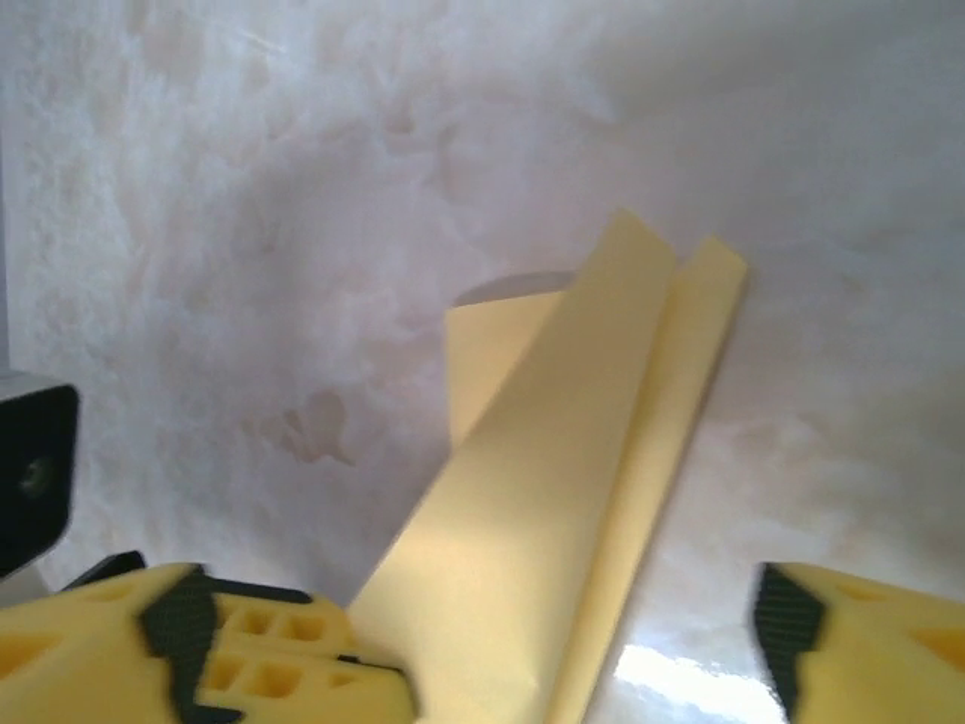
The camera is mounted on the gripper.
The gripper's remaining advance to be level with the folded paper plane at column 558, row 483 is 3 centimeters.
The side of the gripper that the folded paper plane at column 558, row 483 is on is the right.
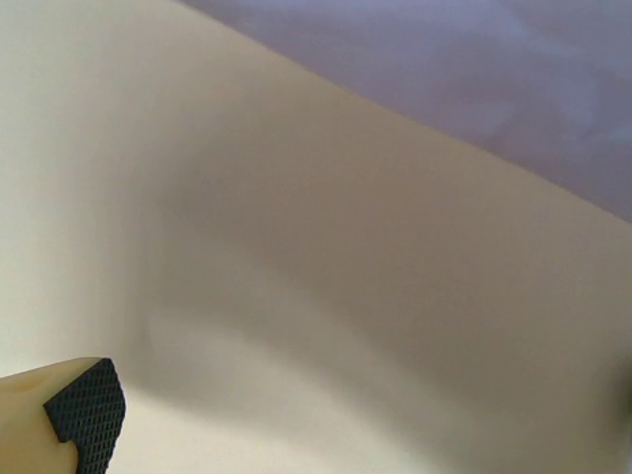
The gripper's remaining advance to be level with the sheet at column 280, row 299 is 1 centimeter.
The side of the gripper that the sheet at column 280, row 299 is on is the left.
